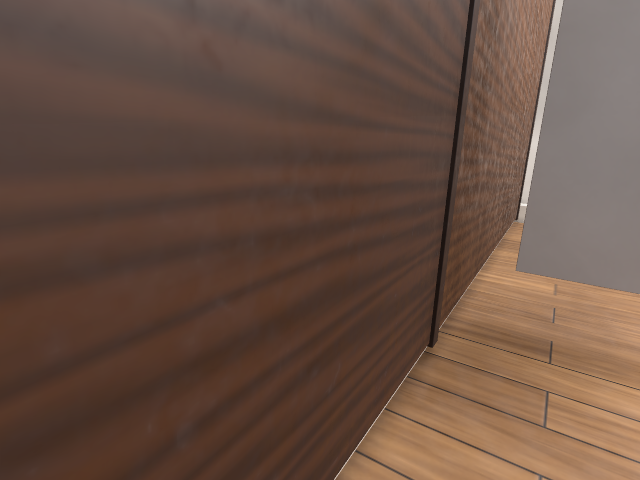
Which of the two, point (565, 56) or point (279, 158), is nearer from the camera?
point (279, 158)

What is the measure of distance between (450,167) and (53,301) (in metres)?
0.769

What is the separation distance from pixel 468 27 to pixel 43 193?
2.635ft

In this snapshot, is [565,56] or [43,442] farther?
[565,56]

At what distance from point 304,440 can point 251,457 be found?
0.342ft

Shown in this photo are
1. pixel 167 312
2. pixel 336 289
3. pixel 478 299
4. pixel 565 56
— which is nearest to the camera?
pixel 167 312

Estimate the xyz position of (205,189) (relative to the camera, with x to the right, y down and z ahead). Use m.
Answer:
(-0.080, -0.035, 0.259)

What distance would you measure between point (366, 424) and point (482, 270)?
1.171 meters

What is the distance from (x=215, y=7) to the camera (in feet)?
0.792

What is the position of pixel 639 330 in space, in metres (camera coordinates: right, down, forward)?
(0.962, 0.272, 1.124)

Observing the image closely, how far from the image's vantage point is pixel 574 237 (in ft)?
3.200

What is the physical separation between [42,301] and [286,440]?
1.026 ft

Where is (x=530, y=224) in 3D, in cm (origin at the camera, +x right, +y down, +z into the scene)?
(57.8, -4.3, 102.4)

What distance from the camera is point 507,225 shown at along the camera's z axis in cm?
206.4

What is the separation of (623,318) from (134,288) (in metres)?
1.475

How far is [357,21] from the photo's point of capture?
390mm

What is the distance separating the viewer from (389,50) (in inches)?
18.30

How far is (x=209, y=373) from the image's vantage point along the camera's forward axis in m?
0.293

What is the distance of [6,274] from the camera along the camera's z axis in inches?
6.74

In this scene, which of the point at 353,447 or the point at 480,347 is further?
the point at 480,347

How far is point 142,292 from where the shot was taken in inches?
9.11

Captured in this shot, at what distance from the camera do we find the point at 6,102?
161mm

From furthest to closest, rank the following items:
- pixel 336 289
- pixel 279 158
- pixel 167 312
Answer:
1. pixel 336 289
2. pixel 279 158
3. pixel 167 312
